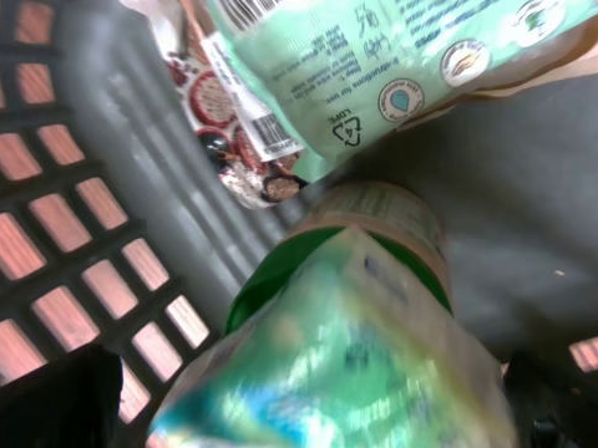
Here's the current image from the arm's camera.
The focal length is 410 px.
Give the 3D distance separating point [180, 311] and point [168, 57].
Answer:
11.8cm
Is it point [348, 377] or point [168, 57] that's closer to the camera?
Answer:
Point [348, 377]
What's the distance from my viewpoint to point [167, 163]?
Answer:
20.4cm
If I'm looking through this camera, how far away is point [542, 239]?
Answer:
16.3cm
Could you work out the distance between point [348, 377] and point [542, 239]?
Answer:
12.8cm
Who's farther from the camera here, point [389, 25] or point [180, 311]?
Answer:
Point [180, 311]
Between point [556, 406] and point [389, 25], how far is it?
Answer:
9.6cm
